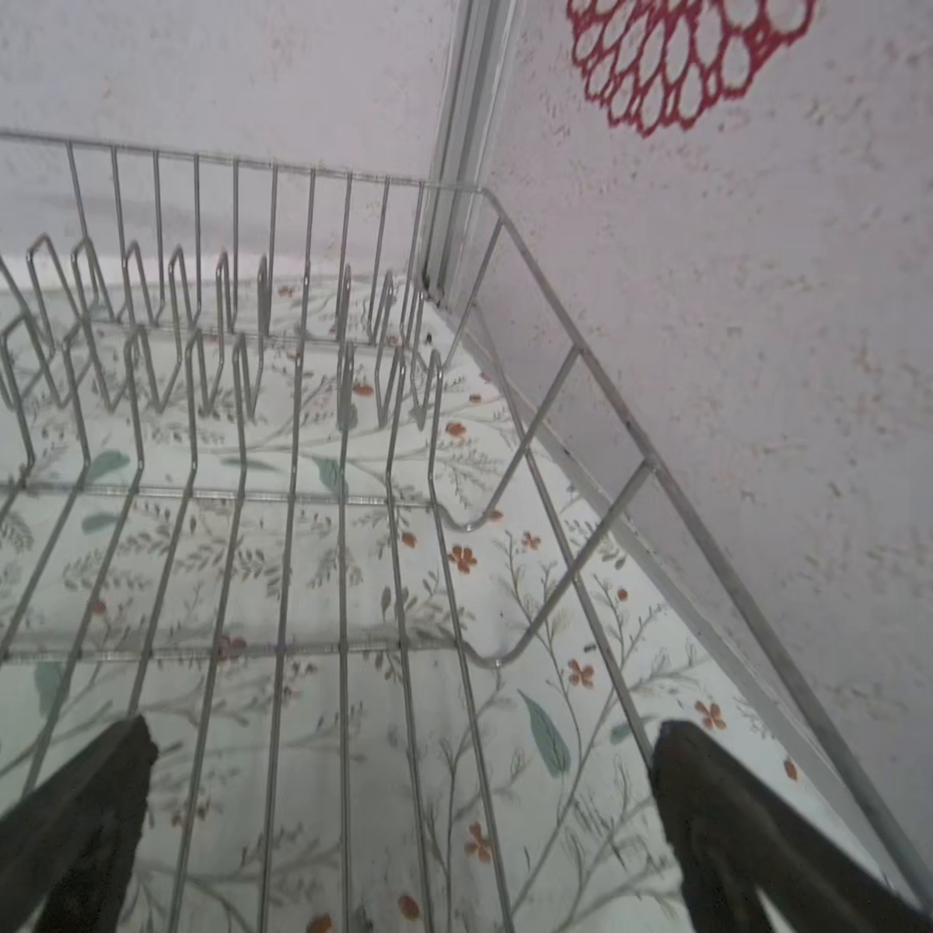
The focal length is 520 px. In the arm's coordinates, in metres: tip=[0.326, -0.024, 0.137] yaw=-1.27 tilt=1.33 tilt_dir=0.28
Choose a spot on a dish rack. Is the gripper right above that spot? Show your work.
Dish rack: at (268, 532)
Where the gripper would land: (364, 915)
Gap right in the image ≈ -0.060 m
Gap up in the image ≈ 0.151 m
Image right, in the arm's axes = (cos(yaw), sin(yaw)) = (cos(-1.27), sin(-1.27)) = (0.296, -0.955)
Image up, in the arm's axes = (-sin(yaw), cos(yaw)) = (0.955, 0.296)
Move = gap right · image right + gap up · image up = -0.060 · (0.296, -0.955) + 0.151 · (0.955, 0.296) = (0.126, 0.102) m
Goal = tip + move = (0.326, -0.024) + (0.126, 0.102) = (0.452, 0.078) m
Distance to move = √(0.126² + 0.102²) = 0.162 m
Lined up (within 0.02 m)? 0.162 ≥ 0.02, so no
